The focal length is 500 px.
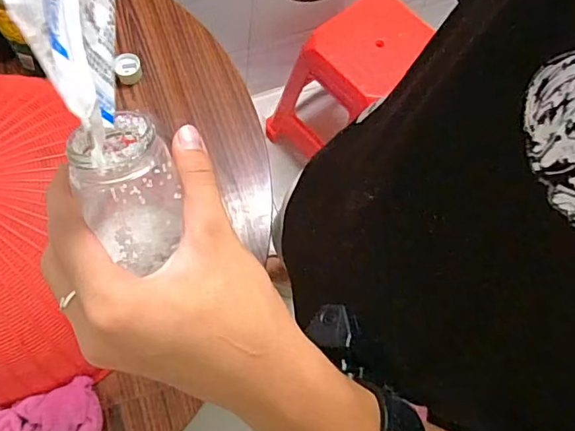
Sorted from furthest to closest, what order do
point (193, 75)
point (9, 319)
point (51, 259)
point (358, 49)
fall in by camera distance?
point (358, 49) > point (193, 75) > point (9, 319) > point (51, 259)

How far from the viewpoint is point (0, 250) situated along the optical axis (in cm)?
59.8

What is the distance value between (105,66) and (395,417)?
23.8 cm

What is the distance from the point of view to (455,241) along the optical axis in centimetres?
52.0

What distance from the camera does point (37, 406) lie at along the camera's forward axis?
0.679 meters

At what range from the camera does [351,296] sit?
0.572 m

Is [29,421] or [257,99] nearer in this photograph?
[29,421]

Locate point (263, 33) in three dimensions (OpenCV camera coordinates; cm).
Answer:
(-8.8, -62.6, 170.2)

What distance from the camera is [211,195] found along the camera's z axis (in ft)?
0.828

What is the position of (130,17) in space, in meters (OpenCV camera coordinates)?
(-0.343, -0.433, 1.031)

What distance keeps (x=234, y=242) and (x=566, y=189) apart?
0.506 feet

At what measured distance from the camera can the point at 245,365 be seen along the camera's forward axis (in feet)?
0.767

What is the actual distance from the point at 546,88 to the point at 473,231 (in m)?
0.270

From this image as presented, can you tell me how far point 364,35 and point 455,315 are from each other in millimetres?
1117

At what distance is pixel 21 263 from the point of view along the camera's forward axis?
607mm

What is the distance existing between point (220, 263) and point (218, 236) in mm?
14

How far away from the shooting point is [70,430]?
26.82 inches

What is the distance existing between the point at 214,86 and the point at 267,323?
2.746ft

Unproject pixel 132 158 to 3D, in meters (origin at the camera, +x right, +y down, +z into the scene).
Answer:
(-0.073, -0.027, 0.224)

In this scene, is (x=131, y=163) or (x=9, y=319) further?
(x=9, y=319)

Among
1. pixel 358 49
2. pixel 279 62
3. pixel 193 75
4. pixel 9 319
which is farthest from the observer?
pixel 279 62

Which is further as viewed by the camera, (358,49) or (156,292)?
(358,49)

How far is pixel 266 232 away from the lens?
2.940ft
